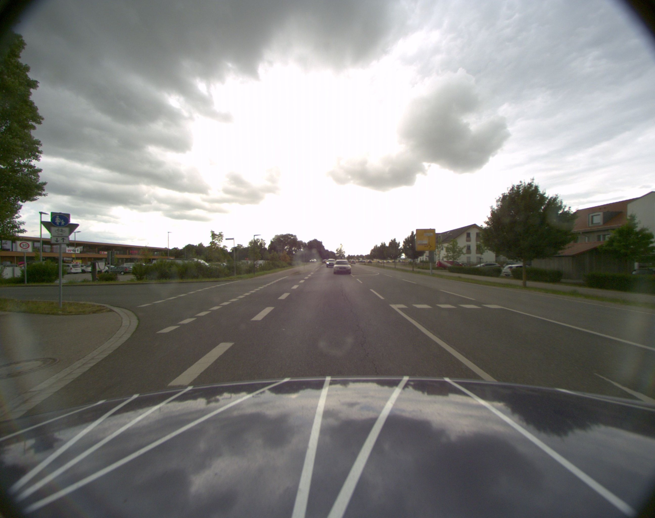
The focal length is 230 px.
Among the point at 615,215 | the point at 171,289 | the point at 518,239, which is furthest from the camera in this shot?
the point at 615,215

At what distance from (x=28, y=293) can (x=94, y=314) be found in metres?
11.3

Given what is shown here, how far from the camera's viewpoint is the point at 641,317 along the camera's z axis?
712 cm

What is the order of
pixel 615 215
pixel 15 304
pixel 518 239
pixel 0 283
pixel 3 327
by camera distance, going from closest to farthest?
1. pixel 3 327
2. pixel 15 304
3. pixel 518 239
4. pixel 0 283
5. pixel 615 215

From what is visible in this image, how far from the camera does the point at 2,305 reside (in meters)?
9.28

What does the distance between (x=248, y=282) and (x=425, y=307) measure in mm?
12828

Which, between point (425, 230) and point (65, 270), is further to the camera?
point (425, 230)

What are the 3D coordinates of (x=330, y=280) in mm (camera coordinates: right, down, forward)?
(126, 1412, 16901)

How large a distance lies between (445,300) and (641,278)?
1564 centimetres

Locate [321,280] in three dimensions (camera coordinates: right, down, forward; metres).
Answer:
(-0.52, 1.41, 17.41)

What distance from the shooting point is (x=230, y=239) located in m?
19.9

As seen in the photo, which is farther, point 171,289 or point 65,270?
point 65,270

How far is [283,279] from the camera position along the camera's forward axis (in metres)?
18.0

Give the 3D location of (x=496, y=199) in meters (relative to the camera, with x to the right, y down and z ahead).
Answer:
(12.60, -4.63, 17.25)

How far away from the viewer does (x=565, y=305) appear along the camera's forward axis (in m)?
8.52

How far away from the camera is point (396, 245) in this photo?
52.1m

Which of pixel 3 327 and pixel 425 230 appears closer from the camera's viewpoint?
pixel 3 327

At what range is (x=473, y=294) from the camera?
11068mm

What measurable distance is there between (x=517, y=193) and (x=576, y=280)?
11.1 meters

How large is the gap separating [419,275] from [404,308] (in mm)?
17206

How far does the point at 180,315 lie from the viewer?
7.22 m

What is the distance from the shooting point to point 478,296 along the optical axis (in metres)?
10.2

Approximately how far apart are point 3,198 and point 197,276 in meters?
14.1
